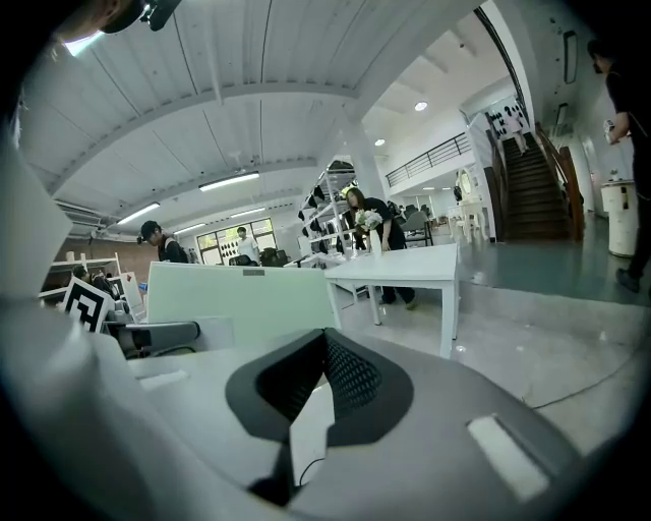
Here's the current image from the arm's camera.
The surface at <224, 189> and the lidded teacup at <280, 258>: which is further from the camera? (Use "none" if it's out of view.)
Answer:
none
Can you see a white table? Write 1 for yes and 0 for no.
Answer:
1
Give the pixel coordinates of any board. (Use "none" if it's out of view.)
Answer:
<239, 300>
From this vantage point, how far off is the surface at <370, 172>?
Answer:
1.92 m.
